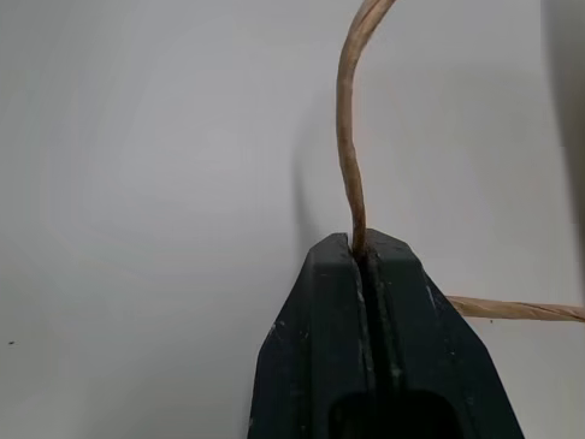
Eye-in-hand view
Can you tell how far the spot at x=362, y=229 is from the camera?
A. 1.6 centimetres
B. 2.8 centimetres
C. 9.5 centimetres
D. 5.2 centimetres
C
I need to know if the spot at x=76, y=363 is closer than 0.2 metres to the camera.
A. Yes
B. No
A
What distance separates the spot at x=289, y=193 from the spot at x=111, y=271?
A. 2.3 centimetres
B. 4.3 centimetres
B
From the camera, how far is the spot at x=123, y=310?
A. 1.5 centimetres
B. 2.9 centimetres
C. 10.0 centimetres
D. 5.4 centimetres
C
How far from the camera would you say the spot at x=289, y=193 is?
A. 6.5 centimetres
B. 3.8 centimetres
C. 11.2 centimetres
C
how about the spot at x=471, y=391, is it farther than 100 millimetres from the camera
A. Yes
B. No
B
